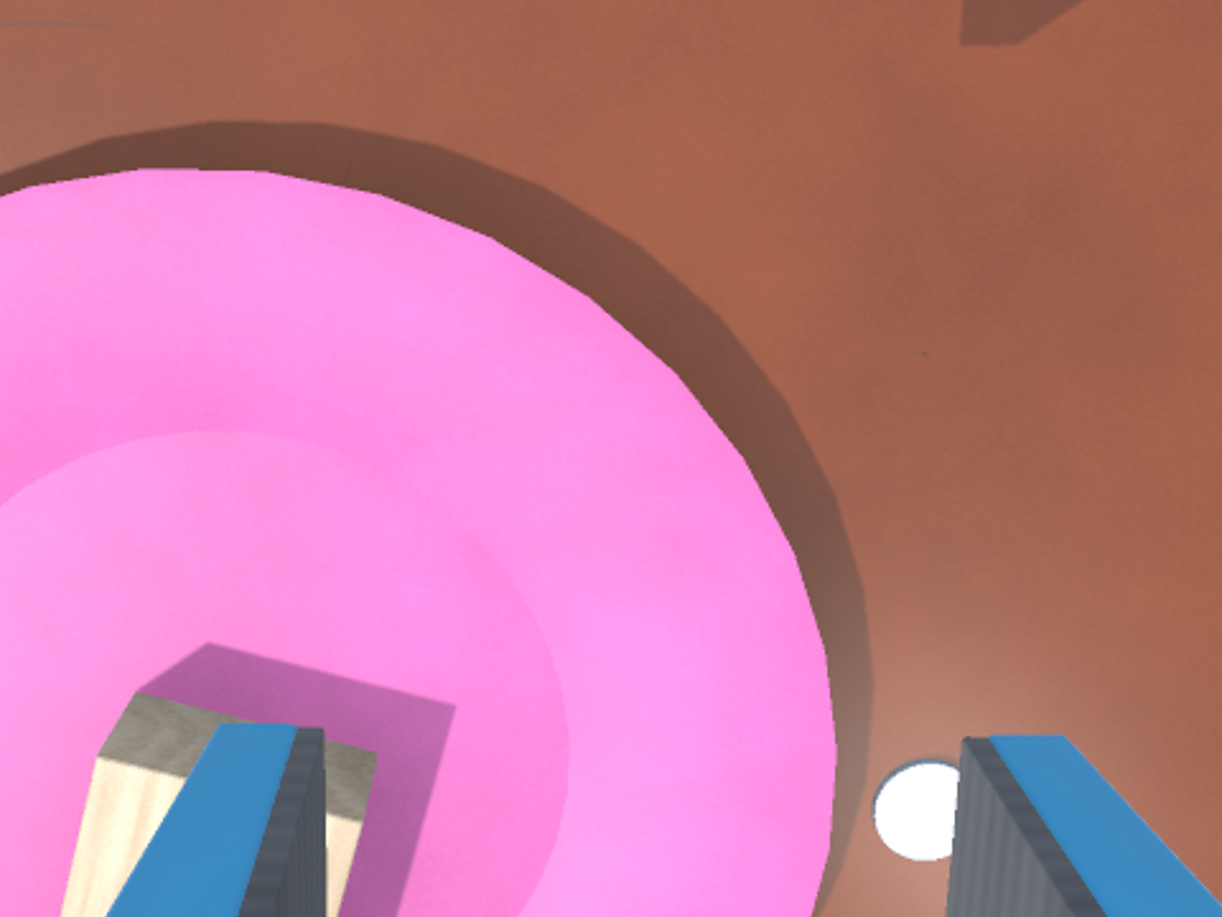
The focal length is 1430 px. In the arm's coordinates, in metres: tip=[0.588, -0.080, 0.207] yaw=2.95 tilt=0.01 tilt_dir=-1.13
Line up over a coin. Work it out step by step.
Coin: pixel (917, 808)
Spot straight below the gripper: (580, 412)
Gap right in the image: about 0.064 m
Gap up in the image: about -0.076 m
Image right, in the arm's axes = (cos(yaw), sin(yaw)) = (cos(2.95), sin(2.95)) = (-0.982, 0.190)
Image up, in the arm's axes = (-sin(yaw), cos(yaw)) = (-0.190, -0.982)
Move = gap right * image right + gap up * image up = 0.064 * (-0.982, 0.190) + (-0.076) * (-0.190, -0.982) = (-0.048, 0.087) m
Target = tip + move = (0.588, -0.080) + (-0.048, 0.087) = (0.540, 0.007) m
Length of the move = sqrt((-0.048)^2 + 0.087^2) = 0.099 m
Lined up to begin with (within 0.02 m)? 0.099 >= 0.02, so no
